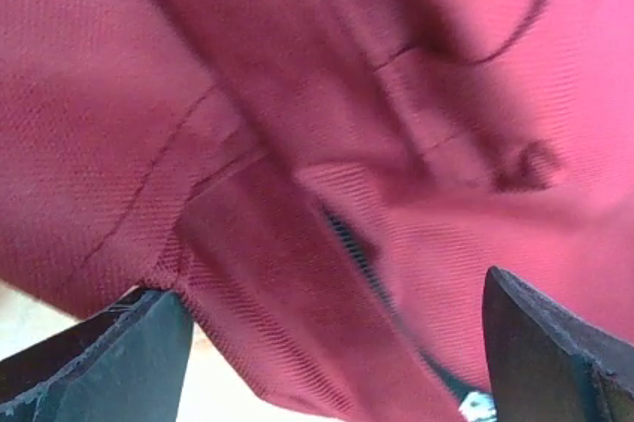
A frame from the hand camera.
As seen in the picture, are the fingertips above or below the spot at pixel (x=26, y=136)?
below
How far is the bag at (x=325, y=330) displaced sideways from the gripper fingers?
0.3 centimeters left
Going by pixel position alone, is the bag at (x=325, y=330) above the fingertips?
no
